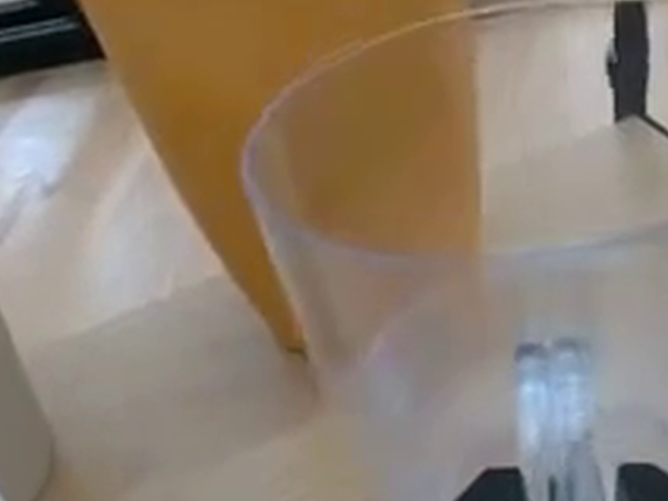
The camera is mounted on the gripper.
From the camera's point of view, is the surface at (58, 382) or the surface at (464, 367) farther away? the surface at (58, 382)
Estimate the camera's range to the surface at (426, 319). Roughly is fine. 11 cm
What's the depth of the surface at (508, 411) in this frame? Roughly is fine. 11 cm
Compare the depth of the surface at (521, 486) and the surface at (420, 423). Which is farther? the surface at (420, 423)
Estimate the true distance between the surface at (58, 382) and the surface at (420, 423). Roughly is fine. 17 cm
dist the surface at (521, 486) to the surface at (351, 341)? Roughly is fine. 3 cm
